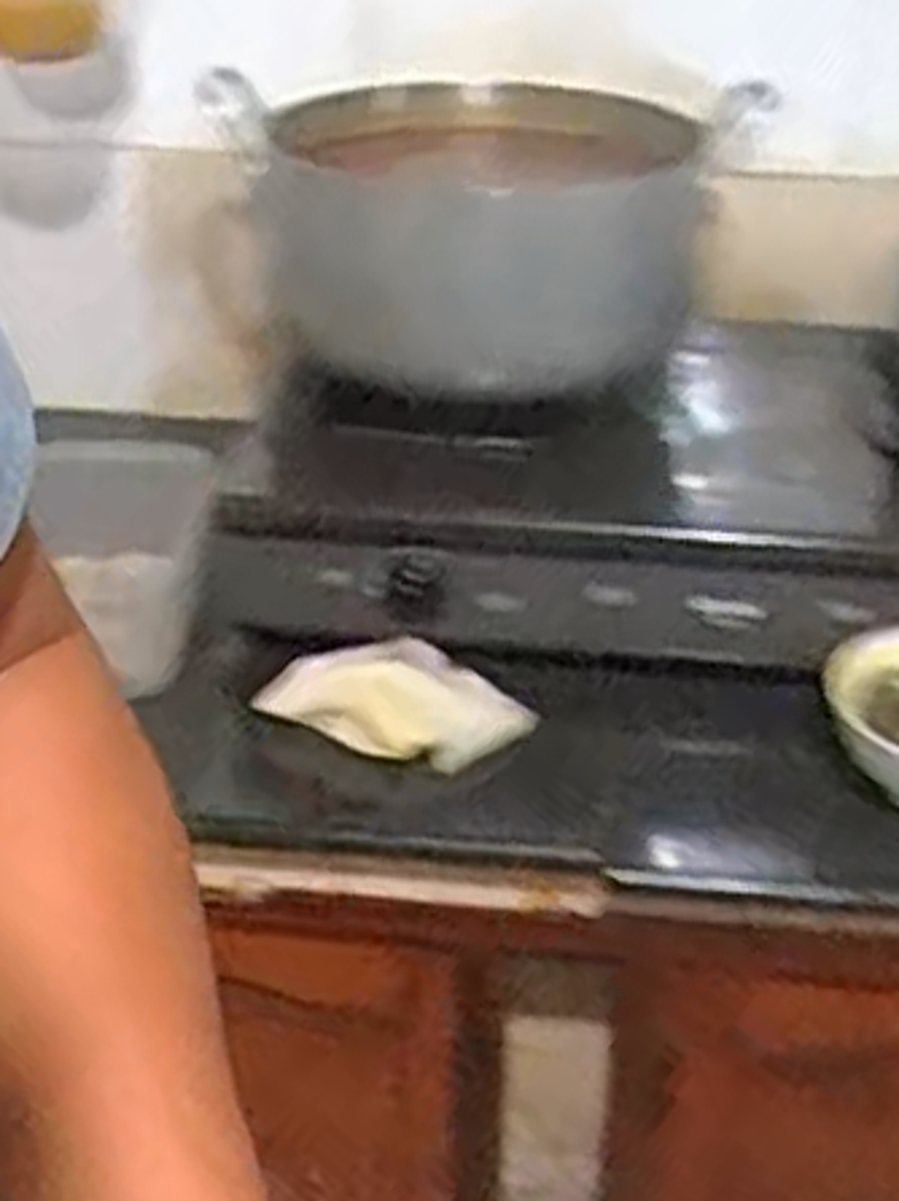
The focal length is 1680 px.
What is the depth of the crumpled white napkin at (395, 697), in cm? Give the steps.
Endpoints: (252, 699), (537, 724)
Physical size ≈ 18.9 cm
Size in the image = √((537 - 252)² + (724 - 699)²) = 286 px
Depth = focal length · physical size / size in the image = 1680 · 18.9 / 286 = 111.0 cm
